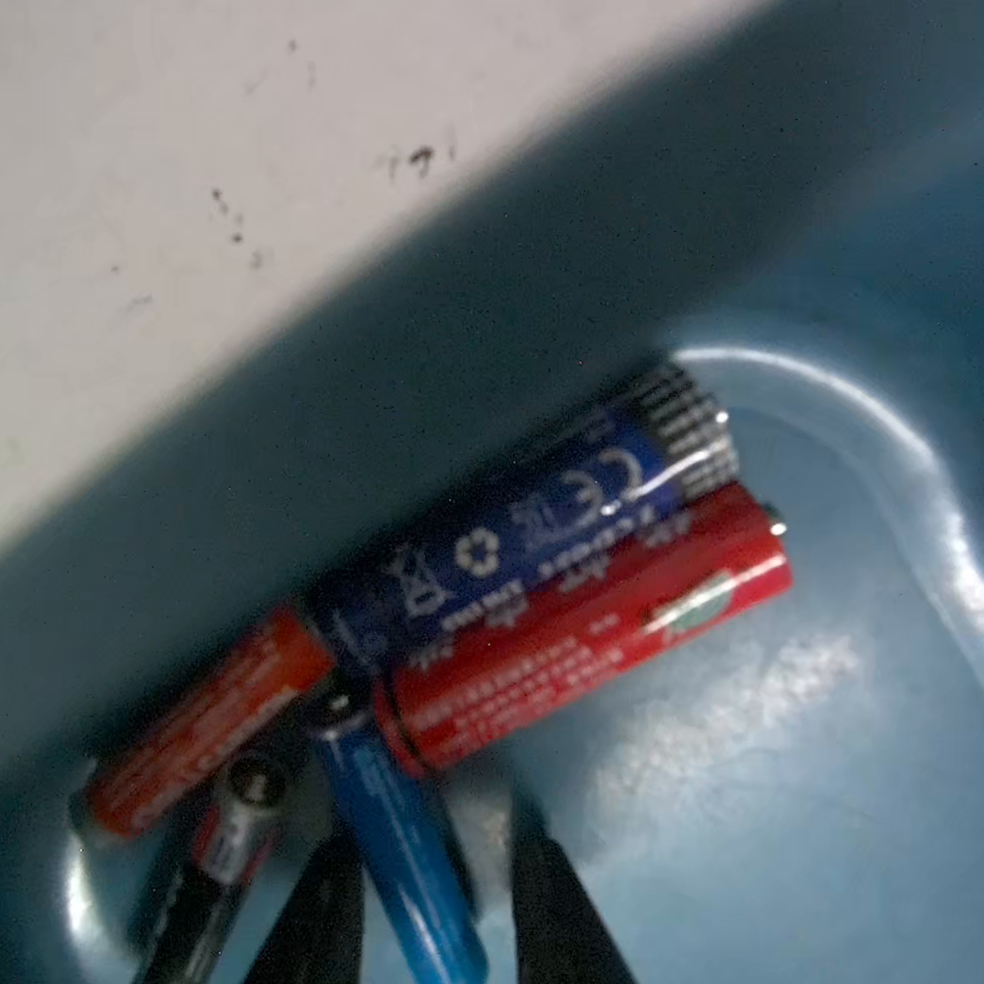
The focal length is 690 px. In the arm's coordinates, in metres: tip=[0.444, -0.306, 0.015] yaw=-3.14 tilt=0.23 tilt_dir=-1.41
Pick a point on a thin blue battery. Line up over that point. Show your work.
Thin blue battery: at (382, 802)
Spot straight below the gripper: (446, 873)
Gap right in the image ≈ -0.008 m
Gap up in the image ≈ 0.017 m
Image right, in the arm's axes = (cos(yaw), sin(yaw)) = (cos(-3.14), sin(-3.14)) = (-1.000, -0.002)
Image up, in the arm's axes = (-sin(yaw), cos(yaw)) = (0.002, -1.000)
Move = gap right · image right + gap up · image up = -0.008 · (-1.000, -0.002) + 0.017 · (0.002, -1.000) = (0.008, -0.017) m
Target = tip + move = (0.444, -0.306) + (0.008, -0.017) = (0.452, -0.323) m
Distance to move = √(0.008² + (-0.017)²) = 0.019 m
Lined up to begin with (within 0.02 m)? 0.019 < 0.02, so yes
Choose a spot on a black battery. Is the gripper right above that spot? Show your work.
Black battery: at (232, 840)
Spot straight below the gripper: (446, 873)
Gap right in the image ≈ -0.027 m
Gap up in the image ≈ 0.010 m
Image right, in the arm's axes = (cos(yaw), sin(yaw)) = (cos(-3.14), sin(-3.14)) = (-1.000, -0.002)
Image up, in the arm's axes = (-sin(yaw), cos(yaw)) = (0.002, -1.000)
Move = gap right · image right + gap up · image up = -0.027 · (-1.000, -0.002) + 0.010 · (0.002, -1.000) = (0.027, -0.010) m
Target = tip + move = (0.444, -0.306) + (0.027, -0.010) = (0.471, -0.316) m
Distance to move = √(0.027² + (-0.010)²) = 0.029 m
Lined up (within 0.02 m)? 0.029 ≥ 0.02, so no
